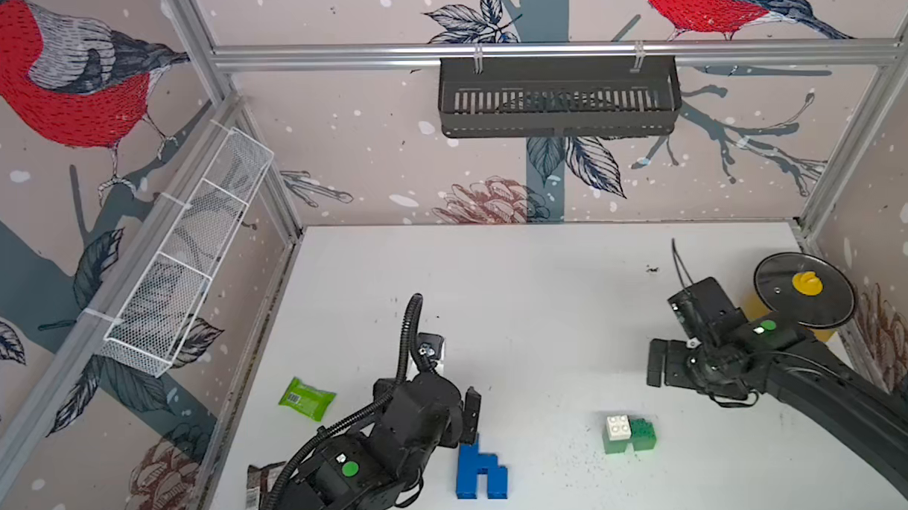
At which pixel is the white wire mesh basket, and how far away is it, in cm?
(146, 336), 72.9 cm
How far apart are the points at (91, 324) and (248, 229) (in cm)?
49.8
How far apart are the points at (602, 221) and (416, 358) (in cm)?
72.9
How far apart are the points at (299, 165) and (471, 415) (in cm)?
74.2
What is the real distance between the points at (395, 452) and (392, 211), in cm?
77.3
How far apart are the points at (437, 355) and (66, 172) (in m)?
0.53
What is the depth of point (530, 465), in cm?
88.1
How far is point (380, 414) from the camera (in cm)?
71.4
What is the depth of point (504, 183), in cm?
119.5
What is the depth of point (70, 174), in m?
0.69
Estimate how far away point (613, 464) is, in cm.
88.3
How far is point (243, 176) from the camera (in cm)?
110.3
